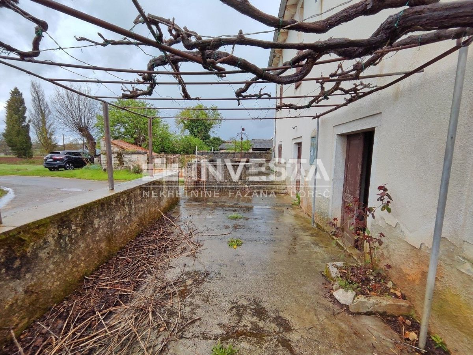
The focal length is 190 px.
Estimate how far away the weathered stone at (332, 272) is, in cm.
269.9
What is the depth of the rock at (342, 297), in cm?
226.0
